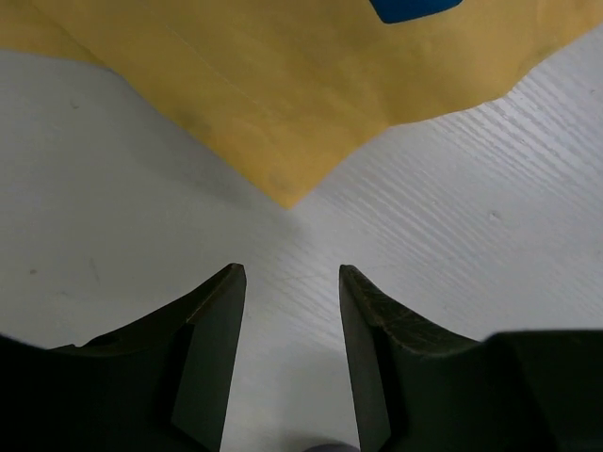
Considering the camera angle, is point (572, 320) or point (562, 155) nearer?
point (562, 155)

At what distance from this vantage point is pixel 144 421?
0.064m

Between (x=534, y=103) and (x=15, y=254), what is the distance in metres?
0.254

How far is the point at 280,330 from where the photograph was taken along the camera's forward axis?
20.2 cm

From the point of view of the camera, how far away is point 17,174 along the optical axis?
0.168 m

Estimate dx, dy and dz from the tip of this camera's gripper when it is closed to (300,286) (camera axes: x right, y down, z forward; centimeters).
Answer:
(0.4, 1.2, 4.2)

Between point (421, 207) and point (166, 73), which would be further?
point (421, 207)

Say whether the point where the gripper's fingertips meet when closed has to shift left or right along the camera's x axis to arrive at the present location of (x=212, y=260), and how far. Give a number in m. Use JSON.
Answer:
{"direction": "left", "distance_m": 0.040}

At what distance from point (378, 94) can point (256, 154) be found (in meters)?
0.057

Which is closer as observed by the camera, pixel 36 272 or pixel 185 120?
pixel 185 120

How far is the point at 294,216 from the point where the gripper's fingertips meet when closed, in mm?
35

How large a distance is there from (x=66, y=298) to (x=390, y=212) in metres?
0.174

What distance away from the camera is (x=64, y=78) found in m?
0.152

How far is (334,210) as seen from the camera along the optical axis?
0.573ft

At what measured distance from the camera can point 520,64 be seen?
0.472 ft

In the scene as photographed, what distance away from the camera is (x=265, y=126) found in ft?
0.508

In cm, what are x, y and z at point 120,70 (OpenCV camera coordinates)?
(-7.5, -6.6, 15.0)

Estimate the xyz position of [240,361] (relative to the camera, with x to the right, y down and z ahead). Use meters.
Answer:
(-0.036, 0.074, 0.210)

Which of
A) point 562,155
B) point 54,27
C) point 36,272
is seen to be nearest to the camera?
point 54,27

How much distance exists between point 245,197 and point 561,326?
0.184 m

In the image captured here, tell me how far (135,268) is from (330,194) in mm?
106

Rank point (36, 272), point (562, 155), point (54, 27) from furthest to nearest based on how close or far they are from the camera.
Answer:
point (36, 272), point (562, 155), point (54, 27)

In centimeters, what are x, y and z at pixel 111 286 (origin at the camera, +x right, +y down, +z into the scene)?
(-10.1, 2.9, 19.1)

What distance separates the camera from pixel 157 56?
0.144 m

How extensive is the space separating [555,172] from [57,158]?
227 millimetres

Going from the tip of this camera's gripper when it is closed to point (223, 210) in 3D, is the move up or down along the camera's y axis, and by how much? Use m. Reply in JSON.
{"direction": "up", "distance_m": 0.026}

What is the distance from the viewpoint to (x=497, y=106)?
156 millimetres
